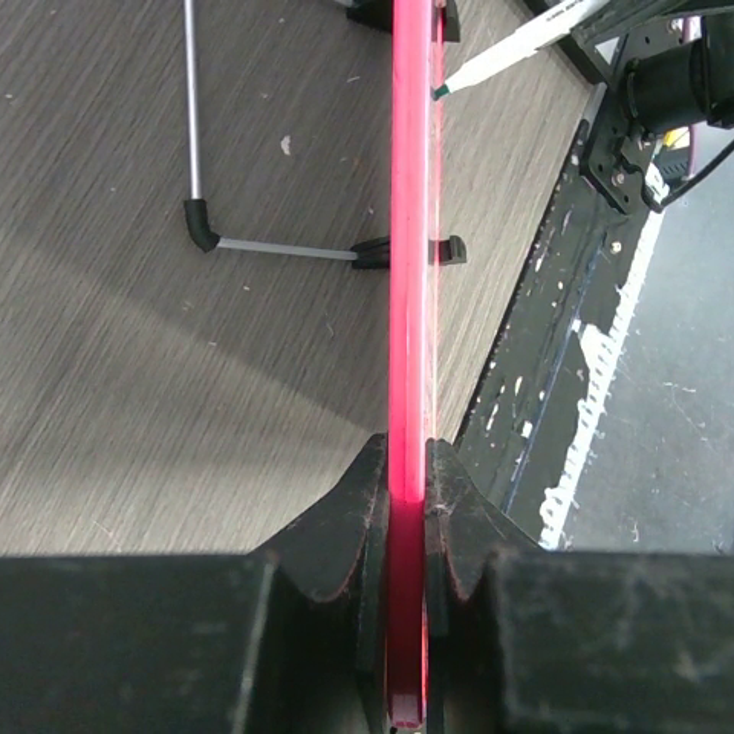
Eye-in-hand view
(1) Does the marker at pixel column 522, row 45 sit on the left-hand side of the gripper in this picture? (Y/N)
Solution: N.
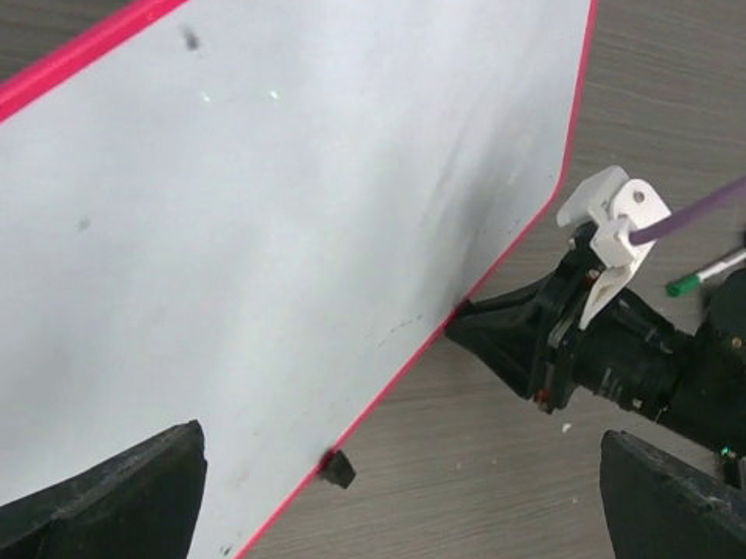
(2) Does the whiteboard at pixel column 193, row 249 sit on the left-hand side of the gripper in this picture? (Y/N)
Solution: Y.
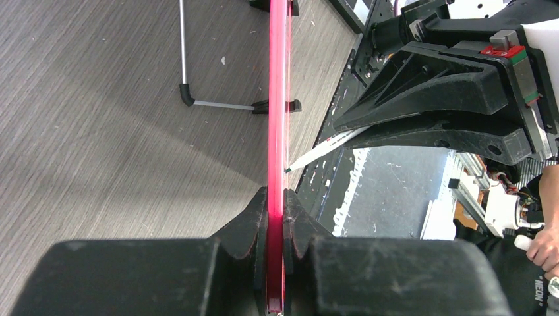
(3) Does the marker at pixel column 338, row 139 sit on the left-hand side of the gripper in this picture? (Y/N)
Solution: N.
